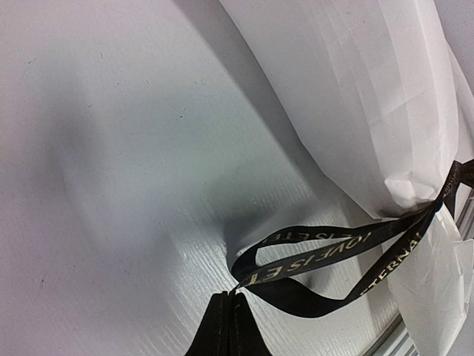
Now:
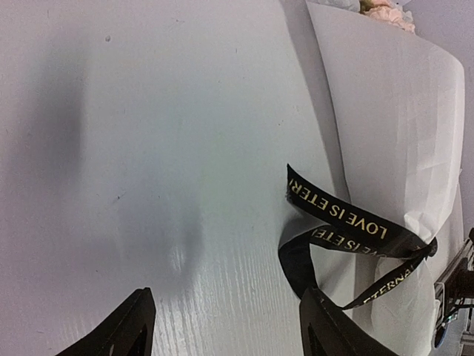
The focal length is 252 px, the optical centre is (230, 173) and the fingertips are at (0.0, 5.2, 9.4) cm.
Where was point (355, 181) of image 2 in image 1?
[312, 143]
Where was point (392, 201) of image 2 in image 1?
[363, 164]
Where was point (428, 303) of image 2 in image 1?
[451, 271]
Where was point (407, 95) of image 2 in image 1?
[325, 6]
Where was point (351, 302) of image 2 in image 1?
[349, 294]
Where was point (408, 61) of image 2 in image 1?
out of view
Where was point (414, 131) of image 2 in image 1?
[357, 58]
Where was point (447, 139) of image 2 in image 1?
[416, 53]
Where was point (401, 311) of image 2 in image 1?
[419, 286]
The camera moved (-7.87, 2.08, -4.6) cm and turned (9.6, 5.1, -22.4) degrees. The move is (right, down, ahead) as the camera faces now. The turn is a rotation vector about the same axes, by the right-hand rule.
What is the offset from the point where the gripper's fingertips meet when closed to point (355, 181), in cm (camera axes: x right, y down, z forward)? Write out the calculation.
In image 1: (312, 143)
Lens distortion: too large to triangulate
Depth by eye: about 21.9 cm
Right of the camera: about 11.9 cm
Down from the camera: about 0.7 cm
Offset = (right, down, depth) - fingertips = (11.9, 0.7, 21.9) - (0.0, 5.2, 9.4) = (11.9, -4.5, 12.5) cm
Between the fingers? no
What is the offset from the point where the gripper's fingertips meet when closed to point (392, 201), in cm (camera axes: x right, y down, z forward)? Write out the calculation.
In image 1: (363, 164)
Lens distortion: too large to triangulate
Depth by eye: about 17.9 cm
Right of the camera: about 13.5 cm
Down from the camera: about 2.3 cm
Offset = (right, down, depth) - fingertips = (13.5, 2.3, 17.9) - (0.0, 5.2, 9.4) = (13.5, -2.9, 8.5) cm
Between the fingers? no
